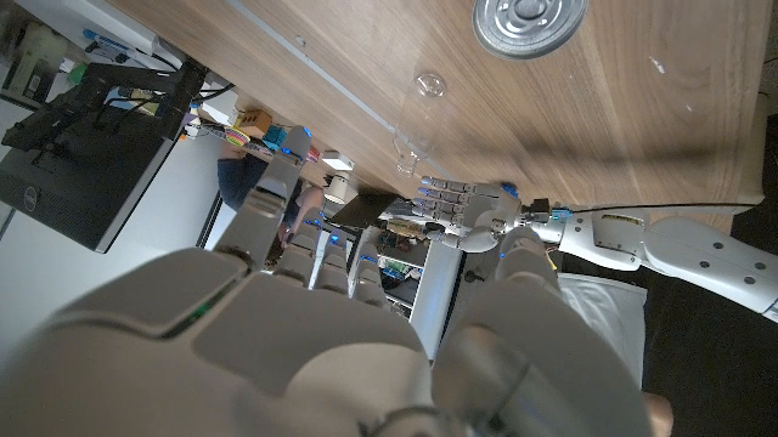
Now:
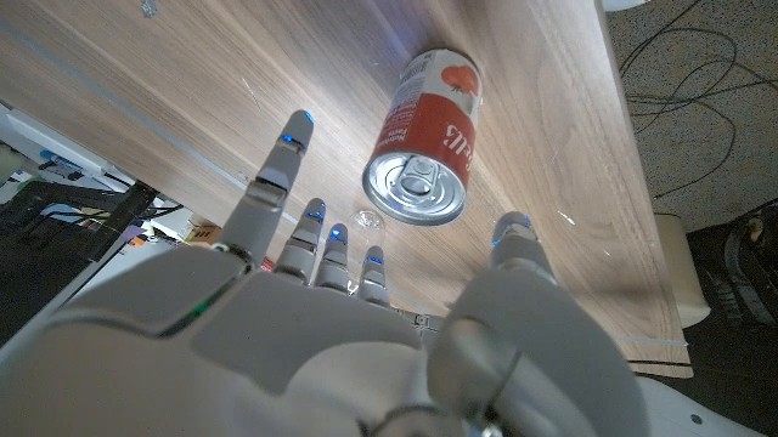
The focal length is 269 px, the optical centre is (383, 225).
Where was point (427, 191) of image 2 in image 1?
[540, 12]
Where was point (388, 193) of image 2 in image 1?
[495, 22]
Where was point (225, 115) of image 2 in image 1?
out of view
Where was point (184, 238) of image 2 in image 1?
[232, 125]
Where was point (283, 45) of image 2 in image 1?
out of view
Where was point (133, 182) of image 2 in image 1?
[180, 62]
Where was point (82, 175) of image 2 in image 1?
[127, 57]
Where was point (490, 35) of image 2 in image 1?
out of view
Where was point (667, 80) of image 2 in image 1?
out of view
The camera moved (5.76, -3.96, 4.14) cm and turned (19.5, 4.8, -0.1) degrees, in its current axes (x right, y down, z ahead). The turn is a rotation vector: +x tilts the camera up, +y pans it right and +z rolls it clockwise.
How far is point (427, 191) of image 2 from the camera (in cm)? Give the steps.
In image 1: (540, 12)
Lens distortion: small, but non-square pixels can throw off triangulation
Depth ≈ 17.3 cm
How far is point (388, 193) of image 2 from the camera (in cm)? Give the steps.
In image 1: (495, 22)
Lens distortion: small, but non-square pixels can throw off triangulation
Depth ≈ 18.4 cm
